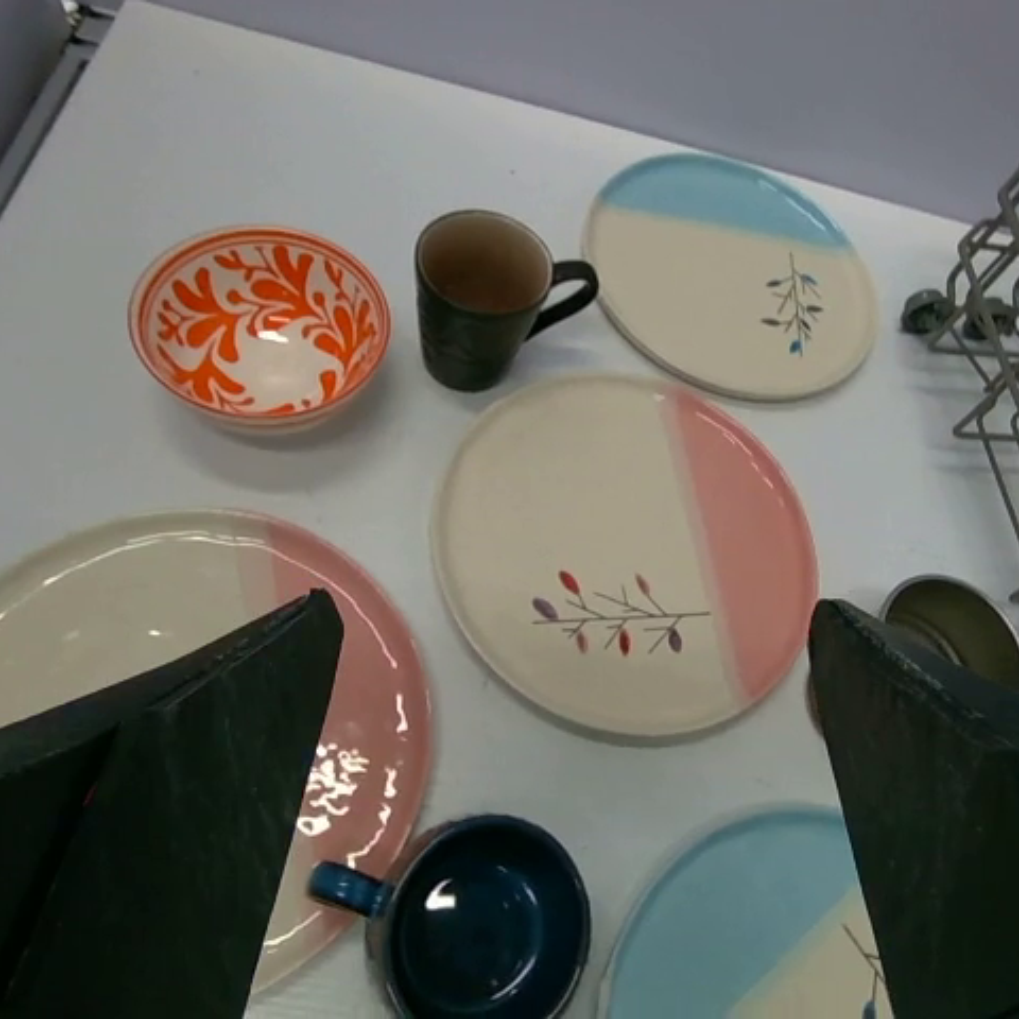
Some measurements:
For the dark mug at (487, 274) to get to the pink-half plate at (124, 595), it must be dragged across the image to the left.
Toward the dark mug, the pink-half plate at (124, 595) must move in the image in this vertical direction: up.
